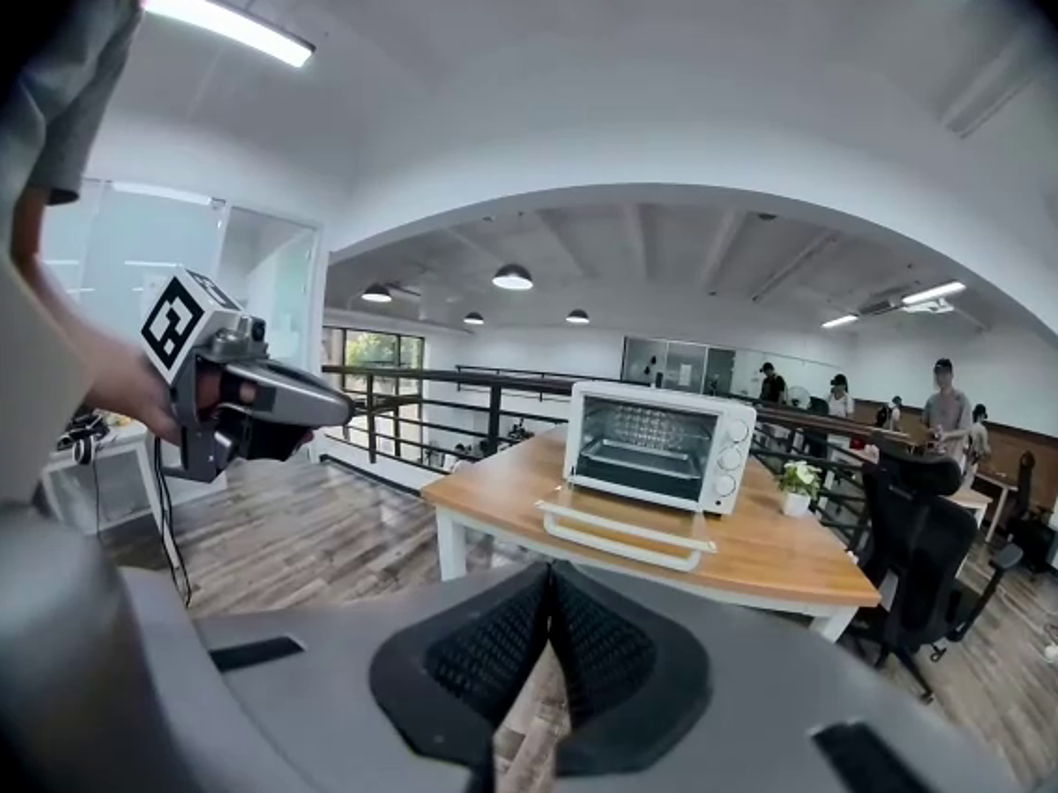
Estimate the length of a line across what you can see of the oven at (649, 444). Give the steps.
Real size: about 42.8 cm
Opposite edges: (567, 432), (746, 460)
Apparent size = sqrt((746 - 567)^2 + (460 - 432)^2) = 181 px
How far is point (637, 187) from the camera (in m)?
1.308
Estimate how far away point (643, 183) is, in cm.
126.3
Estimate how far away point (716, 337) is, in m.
5.196
